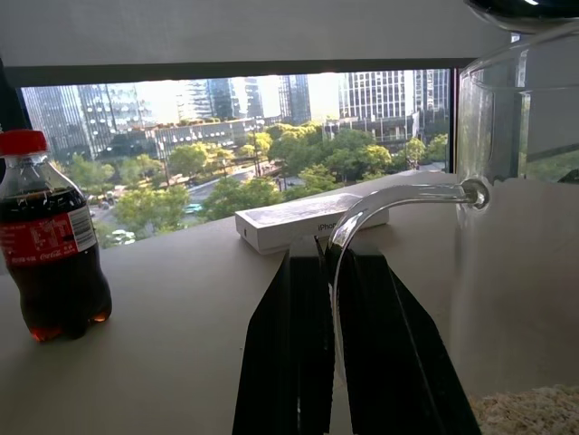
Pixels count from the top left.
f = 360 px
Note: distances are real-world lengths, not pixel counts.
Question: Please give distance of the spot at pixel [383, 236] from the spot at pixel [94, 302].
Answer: 0.300 m or so.

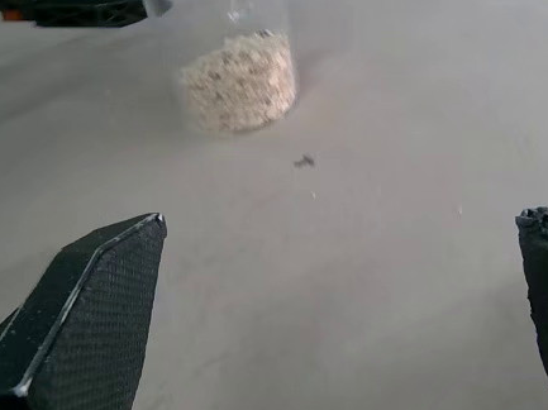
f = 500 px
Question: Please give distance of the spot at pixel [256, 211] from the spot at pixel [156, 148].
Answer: 0.075 m or so.

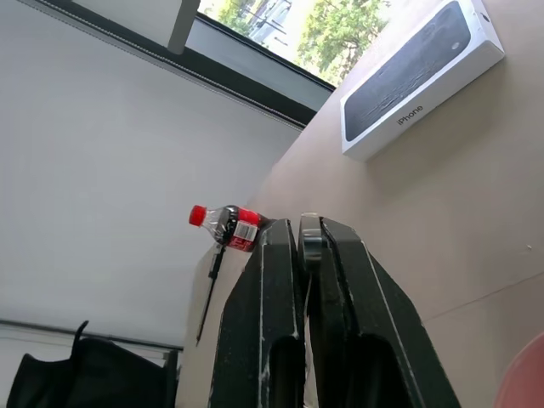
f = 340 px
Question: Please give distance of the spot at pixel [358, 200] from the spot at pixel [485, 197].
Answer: 0.148 m or so.

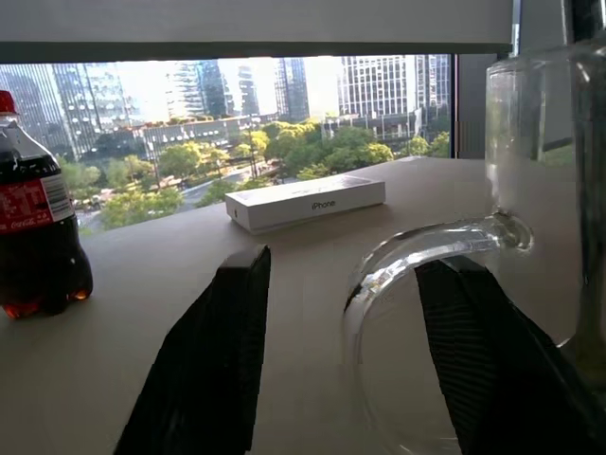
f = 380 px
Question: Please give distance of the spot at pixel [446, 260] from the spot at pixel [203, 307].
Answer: 0.054 m or so.

